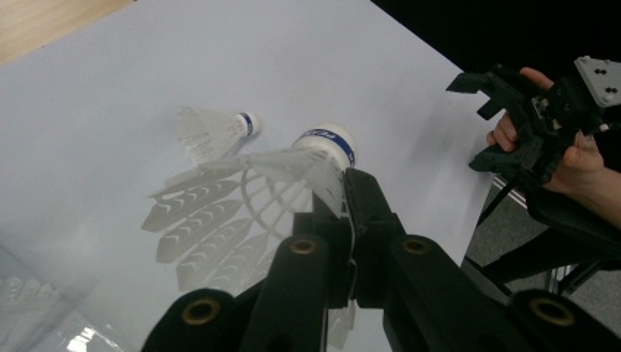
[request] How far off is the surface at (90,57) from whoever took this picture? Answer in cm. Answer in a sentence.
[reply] The range from the camera to the surface at (90,57) is 33.1 cm.
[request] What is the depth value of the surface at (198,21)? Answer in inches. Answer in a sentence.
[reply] The z-distance from the camera to the surface at (198,21) is 15.5 in.
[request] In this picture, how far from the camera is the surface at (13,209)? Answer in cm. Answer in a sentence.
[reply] From where the picture was taken, the surface at (13,209) is about 26.2 cm away.
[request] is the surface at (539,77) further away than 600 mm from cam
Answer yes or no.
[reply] no
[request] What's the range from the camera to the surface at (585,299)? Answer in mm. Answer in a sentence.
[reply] The camera sees the surface at (585,299) at a depth of 1331 mm.
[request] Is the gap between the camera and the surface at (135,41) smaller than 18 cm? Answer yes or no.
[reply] no
